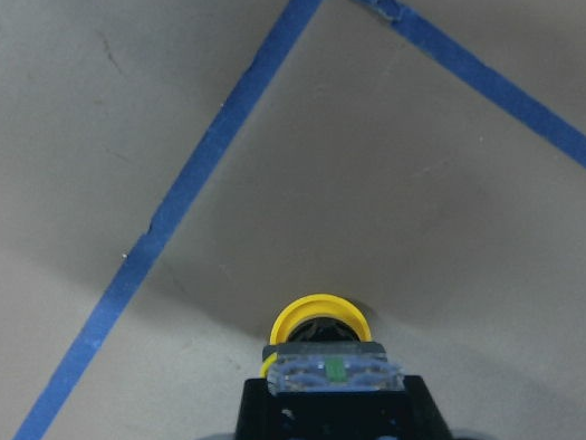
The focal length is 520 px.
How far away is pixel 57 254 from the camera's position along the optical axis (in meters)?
0.208

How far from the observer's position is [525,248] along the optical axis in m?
0.210

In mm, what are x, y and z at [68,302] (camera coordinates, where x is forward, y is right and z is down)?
(212, -91, 33)

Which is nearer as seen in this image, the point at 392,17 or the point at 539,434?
the point at 392,17

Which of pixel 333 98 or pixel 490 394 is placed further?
pixel 490 394

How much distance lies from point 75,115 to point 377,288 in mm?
136

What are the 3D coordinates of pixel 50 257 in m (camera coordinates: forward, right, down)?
(0.209, -0.096, 0.015)

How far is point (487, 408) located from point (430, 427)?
122 mm

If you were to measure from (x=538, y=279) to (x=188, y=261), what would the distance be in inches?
5.63

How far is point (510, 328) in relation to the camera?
0.711 feet

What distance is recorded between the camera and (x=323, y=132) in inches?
7.93

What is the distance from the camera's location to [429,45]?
196mm

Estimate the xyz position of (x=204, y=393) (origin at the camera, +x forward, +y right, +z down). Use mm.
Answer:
(220, -37, 73)

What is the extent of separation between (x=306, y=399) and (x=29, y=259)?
0.137m

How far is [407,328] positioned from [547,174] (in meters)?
0.083

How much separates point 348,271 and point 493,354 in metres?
0.072

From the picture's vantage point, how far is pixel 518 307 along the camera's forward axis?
0.215 meters

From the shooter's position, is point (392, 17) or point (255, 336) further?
point (255, 336)

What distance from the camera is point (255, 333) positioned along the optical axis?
21.6 cm

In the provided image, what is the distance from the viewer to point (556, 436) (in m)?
0.225

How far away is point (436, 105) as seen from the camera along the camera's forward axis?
200mm
